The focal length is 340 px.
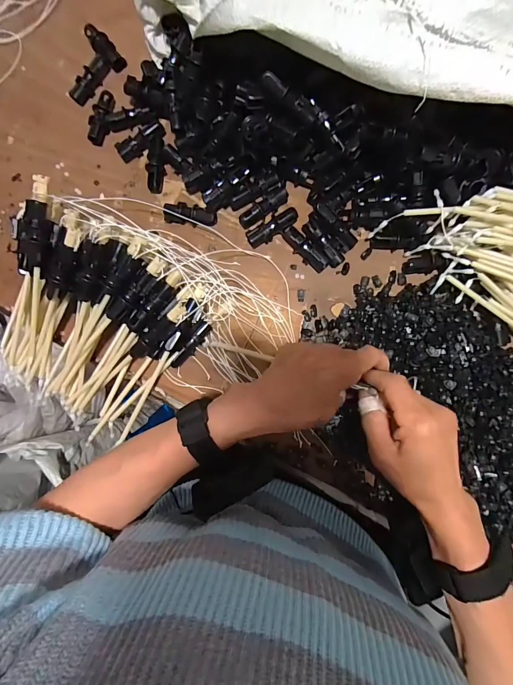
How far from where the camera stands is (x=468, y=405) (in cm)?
36.6

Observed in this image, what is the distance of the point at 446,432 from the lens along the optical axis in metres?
0.271

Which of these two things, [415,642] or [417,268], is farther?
[417,268]

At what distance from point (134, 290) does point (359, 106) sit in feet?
0.965

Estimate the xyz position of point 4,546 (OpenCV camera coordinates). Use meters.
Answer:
(-0.167, 0.135, 0.228)

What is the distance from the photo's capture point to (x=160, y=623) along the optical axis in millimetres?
177

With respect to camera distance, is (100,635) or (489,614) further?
(489,614)

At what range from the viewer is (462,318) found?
38.5cm

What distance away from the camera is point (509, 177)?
1.169 ft

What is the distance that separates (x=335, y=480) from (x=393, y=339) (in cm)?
17.4

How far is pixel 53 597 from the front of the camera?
194 mm

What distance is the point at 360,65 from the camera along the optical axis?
0.290 metres

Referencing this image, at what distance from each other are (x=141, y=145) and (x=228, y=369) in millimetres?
310

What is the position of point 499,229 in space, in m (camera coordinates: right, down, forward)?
(0.250, -0.116, 0.354)

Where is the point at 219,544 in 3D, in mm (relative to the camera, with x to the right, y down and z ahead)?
(-25, 135, 230)

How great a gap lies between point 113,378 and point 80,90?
38.3 centimetres

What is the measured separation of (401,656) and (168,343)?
0.322m

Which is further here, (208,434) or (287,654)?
(208,434)

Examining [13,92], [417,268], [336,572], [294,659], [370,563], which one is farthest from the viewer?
[13,92]

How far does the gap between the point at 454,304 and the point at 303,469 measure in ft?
0.833

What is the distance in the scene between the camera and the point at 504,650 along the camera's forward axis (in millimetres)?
252

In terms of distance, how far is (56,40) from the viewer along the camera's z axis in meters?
0.480

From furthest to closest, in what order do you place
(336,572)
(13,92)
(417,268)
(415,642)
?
(13,92), (417,268), (336,572), (415,642)
